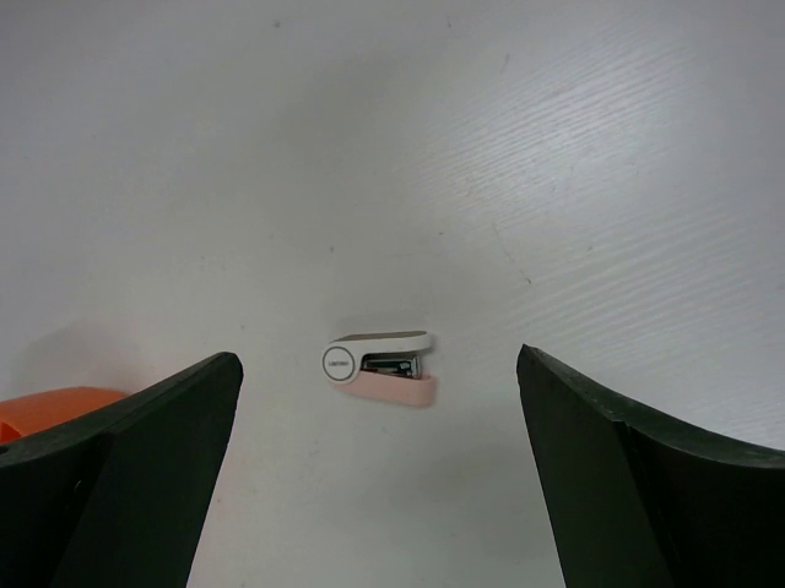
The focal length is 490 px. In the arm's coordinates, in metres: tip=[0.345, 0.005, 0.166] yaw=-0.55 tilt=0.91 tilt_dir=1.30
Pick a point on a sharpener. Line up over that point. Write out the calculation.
Sharpener: pixel (378, 368)
Spot straight below the gripper: (469, 326)
Error right in the picture: about -0.049 m
Error up in the picture: about -0.024 m
Picture right, in the arm's axes = (cos(yaw), sin(yaw)) = (cos(-0.55), sin(-0.55)) = (0.853, -0.523)
Picture up, in the arm's axes = (-sin(yaw), cos(yaw)) = (0.523, 0.853)
Move = error right * picture right + error up * picture up = -0.049 * (0.853, -0.523) + (-0.024) * (0.523, 0.853) = (-0.054, 0.005) m
New position = tip + move = (0.345, 0.005) + (-0.054, 0.005) = (0.291, 0.010) m
Distance to move = sqrt((-0.054)^2 + 0.005^2) = 0.054 m
Already lined up (within 0.02 m)? 0.054 >= 0.02, so no
